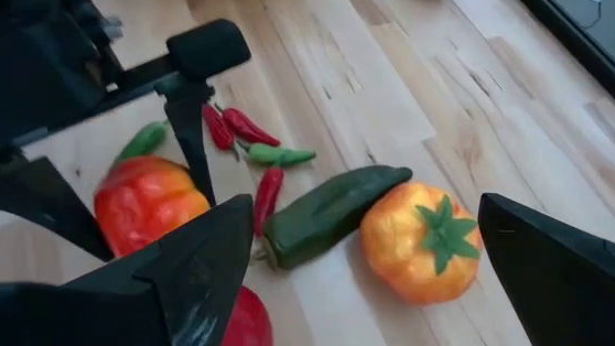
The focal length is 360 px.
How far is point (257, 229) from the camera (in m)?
0.263
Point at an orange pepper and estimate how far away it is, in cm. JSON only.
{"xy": [149, 201], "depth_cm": 20.0}
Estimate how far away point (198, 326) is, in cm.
7.3
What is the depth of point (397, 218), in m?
0.227
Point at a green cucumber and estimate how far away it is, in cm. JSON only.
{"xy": [311, 225], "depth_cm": 24.7}
